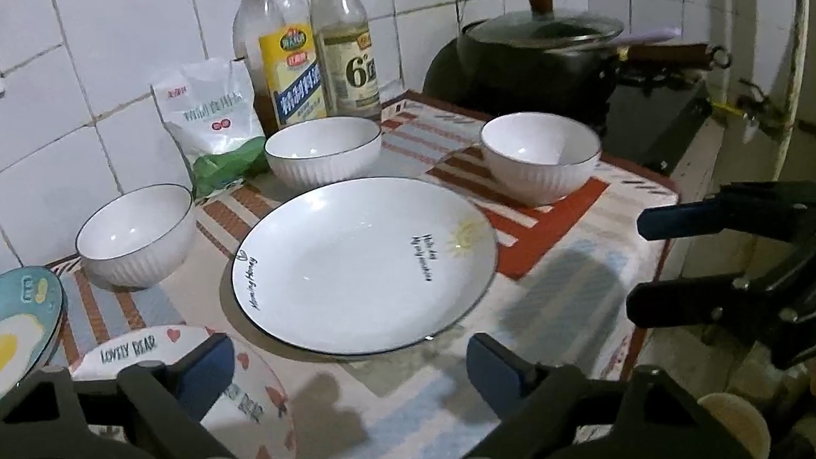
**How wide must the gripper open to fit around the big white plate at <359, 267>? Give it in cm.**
Just about 19.6cm.

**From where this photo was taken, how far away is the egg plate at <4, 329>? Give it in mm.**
Maybe 345mm.

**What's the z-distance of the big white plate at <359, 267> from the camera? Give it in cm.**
Close to 35.7cm.

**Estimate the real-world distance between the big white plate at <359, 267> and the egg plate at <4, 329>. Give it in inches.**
Best guess: 14.3in.

